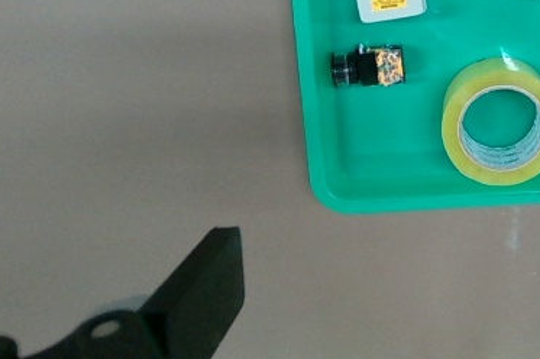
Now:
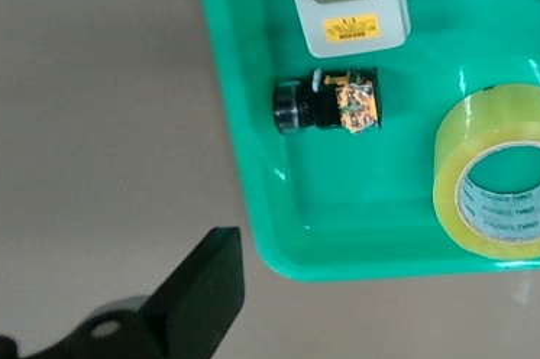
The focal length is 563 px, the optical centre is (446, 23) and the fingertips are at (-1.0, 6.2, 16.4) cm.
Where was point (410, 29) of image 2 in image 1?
[426, 8]
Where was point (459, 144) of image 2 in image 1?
[460, 89]
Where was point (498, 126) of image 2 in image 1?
[486, 74]
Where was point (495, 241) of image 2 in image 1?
[487, 168]
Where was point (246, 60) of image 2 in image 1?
[315, 33]
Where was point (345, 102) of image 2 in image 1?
[381, 62]
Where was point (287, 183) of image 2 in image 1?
[335, 134]
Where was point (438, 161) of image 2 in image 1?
[445, 104]
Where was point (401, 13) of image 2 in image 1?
out of view
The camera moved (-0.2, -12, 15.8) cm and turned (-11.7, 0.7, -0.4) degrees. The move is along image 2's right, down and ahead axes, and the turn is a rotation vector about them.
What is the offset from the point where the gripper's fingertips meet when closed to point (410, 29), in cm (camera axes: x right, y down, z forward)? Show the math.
In image 1: (426, 8)
Lens distortion: small
Without the rotation = (426, 8) rotated by (11.7, -0.7, 0.4) degrees = (419, -110)
Parallax in y = -110 - 29 = -139 px
Pixels from centre = -110 - 23 = -133 px
Depth = (focal length * move down - pixels from centre * move ahead) / parallax = (563 * (-12) - (-133) * 15.8) / (-139) = (-6756 - (-2101.4)) / (-139) = -4654.6 / (-139) = 33.5 cm
Right of the camera = (x - centre x) * depth / focal length = (410 - 446) * 33.5 / 563 = -2.1 cm
Down from the camera = (y - centre y) * depth / focal length = (29 - 23) * 33.5 / 563 = 0.4 cm
From the fingertips = (right, down, depth) - fingertips = (-2.1, 0.4, 33.5) - (-1.0, 6.2, 16.4) = (-1.1, -5.8, 17.1) cm
If I closed now, would that point be between the fingertips? no
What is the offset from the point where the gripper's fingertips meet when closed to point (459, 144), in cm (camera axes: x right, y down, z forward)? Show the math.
In image 1: (460, 89)
Lens distortion: small
Without the rotation = (460, 89) rotated by (11.7, -0.7, 0.4) degrees = (453, -26)
Parallax in y = -26 - 144 = -170 px
Pixels from centre = -26 - 23 = -49 px
Depth = (focal length * move down - pixels from centre * move ahead) / parallax = (563 * (-12) - (-49) * 15.8) / (-170) = (-6756 - (-774.2)) / (-170) = -5981.8 / (-170) = 35.2 cm
Right of the camera = (x - centre x) * depth / focal length = (459 - 446) * 35.2 / 563 = 0.8 cm
Down from the camera = (y - centre y) * depth / focal length = (144 - 23) * 35.2 / 563 = 7.6 cm
From the fingertips = (right, down, depth) - fingertips = (0.8, 7.6, 35.2) - (-1.0, 6.2, 16.4) = (1.8, 1.4, 18.8) cm
If I closed now, would that point be between the fingertips? no
